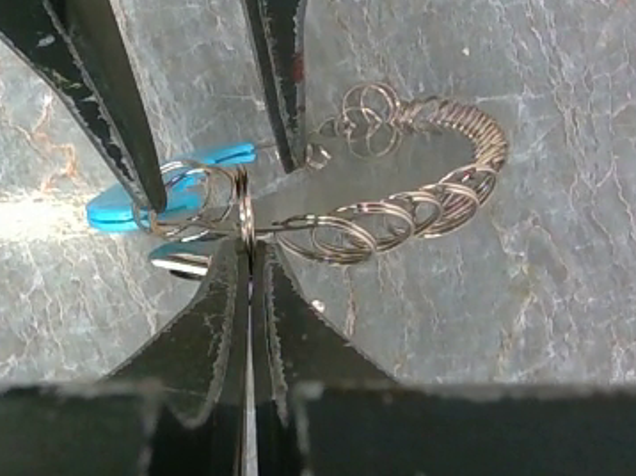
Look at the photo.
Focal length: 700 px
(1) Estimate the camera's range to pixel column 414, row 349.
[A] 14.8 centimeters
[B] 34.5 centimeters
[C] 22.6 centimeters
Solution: B
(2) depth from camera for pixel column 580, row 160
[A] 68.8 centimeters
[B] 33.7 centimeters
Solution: B
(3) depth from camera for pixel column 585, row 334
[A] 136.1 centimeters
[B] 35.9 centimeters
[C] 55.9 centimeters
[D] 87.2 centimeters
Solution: B
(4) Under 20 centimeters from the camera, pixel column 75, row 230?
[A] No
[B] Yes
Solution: A
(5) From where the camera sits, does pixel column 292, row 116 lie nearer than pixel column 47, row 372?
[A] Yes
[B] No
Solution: A
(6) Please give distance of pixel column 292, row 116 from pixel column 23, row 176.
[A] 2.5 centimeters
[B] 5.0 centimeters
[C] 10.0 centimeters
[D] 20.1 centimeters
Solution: D
